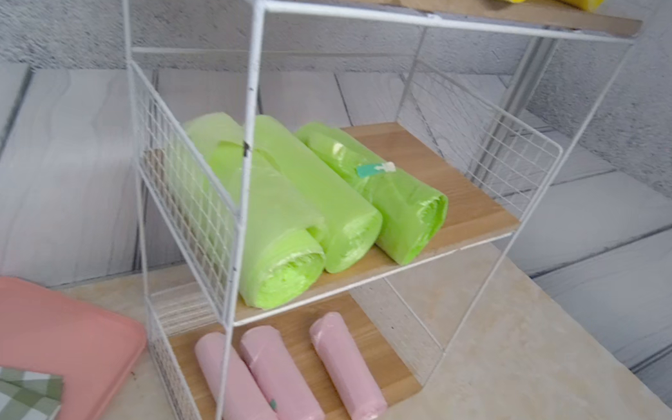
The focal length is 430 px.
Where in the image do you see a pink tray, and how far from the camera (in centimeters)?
(44, 321), 46.9 centimeters

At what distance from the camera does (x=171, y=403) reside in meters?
0.43

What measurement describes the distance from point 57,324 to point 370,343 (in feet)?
1.27

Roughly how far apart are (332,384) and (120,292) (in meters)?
0.30

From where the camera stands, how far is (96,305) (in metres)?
0.50

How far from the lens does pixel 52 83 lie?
0.44 metres

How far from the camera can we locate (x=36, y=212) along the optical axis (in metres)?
0.49

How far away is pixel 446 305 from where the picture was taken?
69.2 cm

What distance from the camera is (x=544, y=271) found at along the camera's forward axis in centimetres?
82.5

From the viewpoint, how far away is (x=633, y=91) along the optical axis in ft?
2.40

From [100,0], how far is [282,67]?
0.22 m

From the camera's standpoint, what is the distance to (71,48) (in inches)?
16.97

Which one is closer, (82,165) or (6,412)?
(6,412)

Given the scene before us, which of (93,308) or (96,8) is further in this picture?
(93,308)

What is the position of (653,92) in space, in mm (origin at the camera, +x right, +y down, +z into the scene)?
(461, -152, 712)

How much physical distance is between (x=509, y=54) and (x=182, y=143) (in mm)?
693

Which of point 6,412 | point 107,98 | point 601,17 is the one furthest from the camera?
point 107,98

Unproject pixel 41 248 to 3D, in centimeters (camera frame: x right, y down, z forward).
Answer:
(-36.5, 4.6, 50.8)
